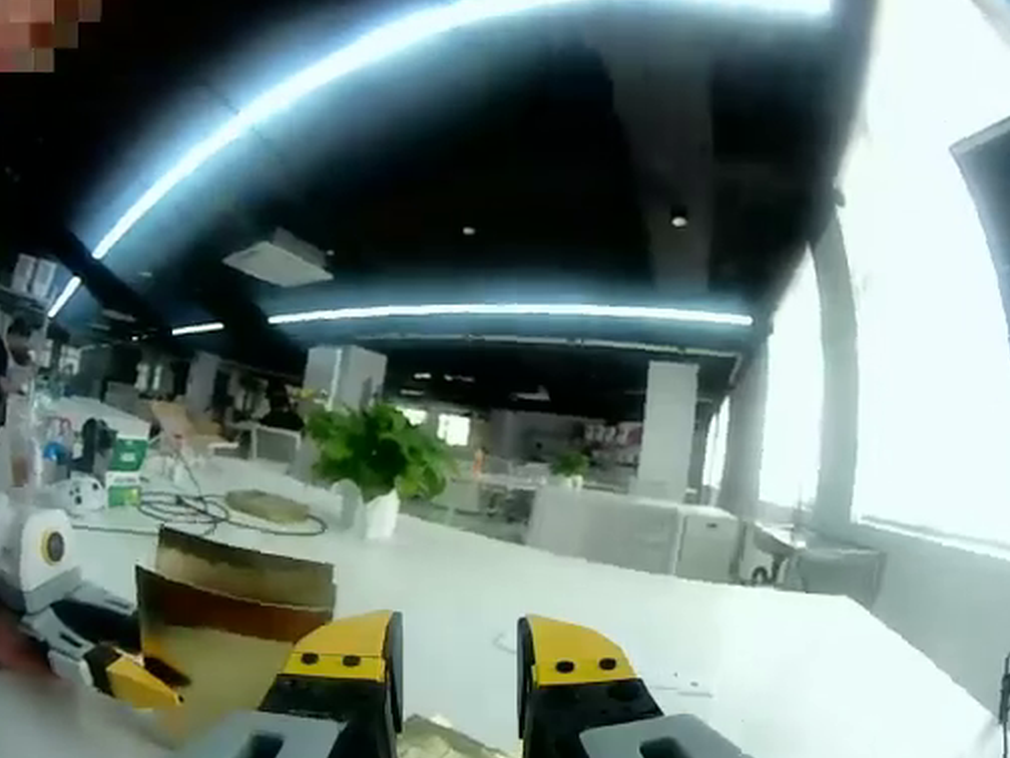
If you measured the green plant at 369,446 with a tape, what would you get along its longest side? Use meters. 0.29
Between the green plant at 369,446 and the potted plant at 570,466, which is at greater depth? potted plant
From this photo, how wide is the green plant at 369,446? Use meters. 0.20
